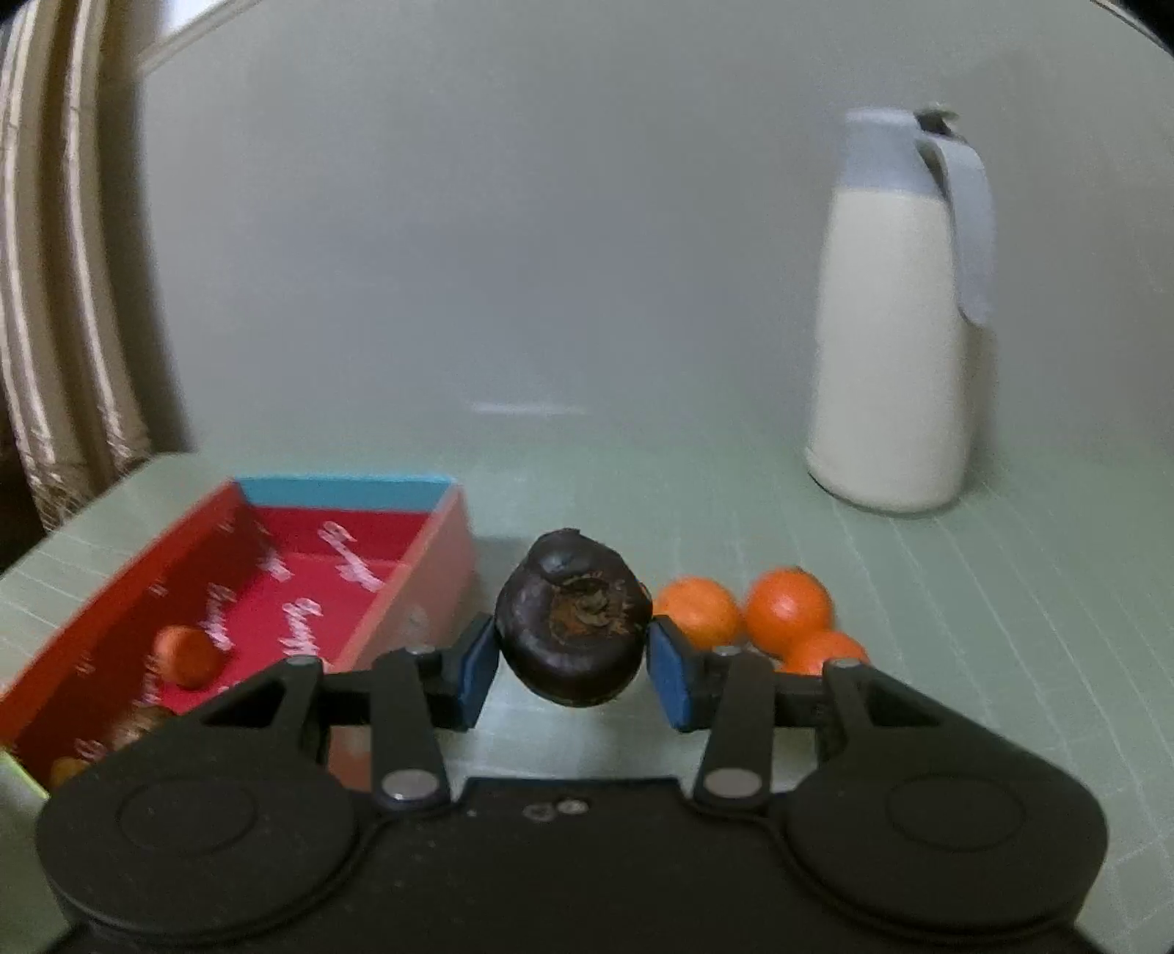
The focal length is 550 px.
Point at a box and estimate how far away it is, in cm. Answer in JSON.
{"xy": [344, 571], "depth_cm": 30.7}
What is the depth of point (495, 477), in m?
0.415
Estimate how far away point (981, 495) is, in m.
0.335
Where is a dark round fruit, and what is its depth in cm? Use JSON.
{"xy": [572, 607], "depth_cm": 12.3}
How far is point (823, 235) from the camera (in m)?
0.367
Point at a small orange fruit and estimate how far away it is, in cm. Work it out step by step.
Position in the image: (698, 604)
Edge pixels: (668, 583), (737, 639)
Size in the image = sqrt((737 - 668)**2 + (639 - 583)**2) = 89 px
Real size ~ 3.8 cm
Depth = focal length * real size / size in the image = 550 * 3.8 / 89 = 23.5 cm
